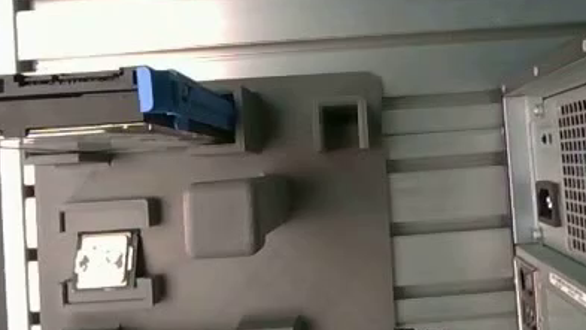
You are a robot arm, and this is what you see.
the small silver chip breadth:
3.6 cm
